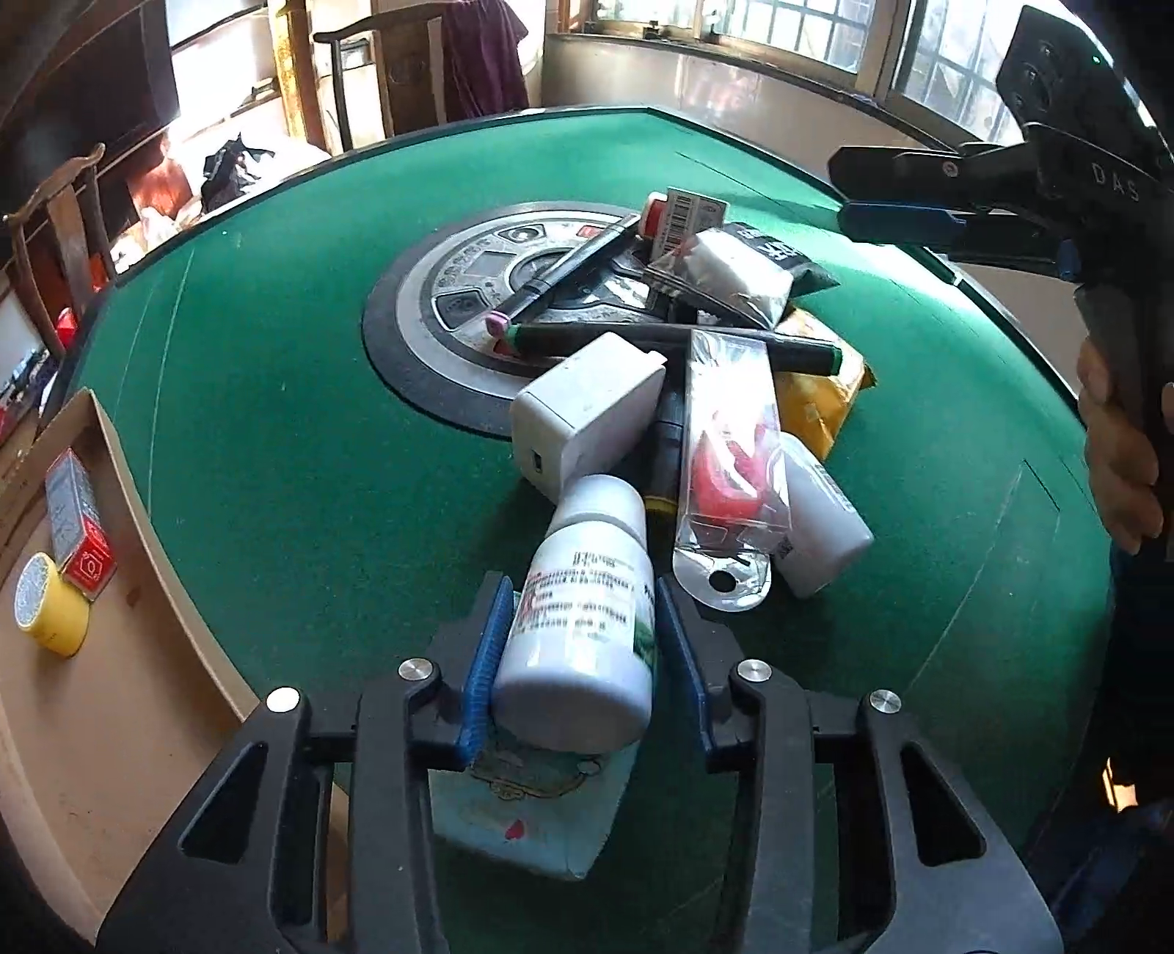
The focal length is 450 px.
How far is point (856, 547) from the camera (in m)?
0.12
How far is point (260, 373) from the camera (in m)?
0.20
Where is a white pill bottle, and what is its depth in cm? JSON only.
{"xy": [588, 616], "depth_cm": 8.8}
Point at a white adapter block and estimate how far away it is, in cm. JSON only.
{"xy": [588, 411], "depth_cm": 12.9}
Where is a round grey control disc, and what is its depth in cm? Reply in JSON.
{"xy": [454, 293], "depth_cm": 22.7}
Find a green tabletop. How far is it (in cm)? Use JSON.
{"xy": [293, 411], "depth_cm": 18.2}
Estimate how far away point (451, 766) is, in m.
0.06
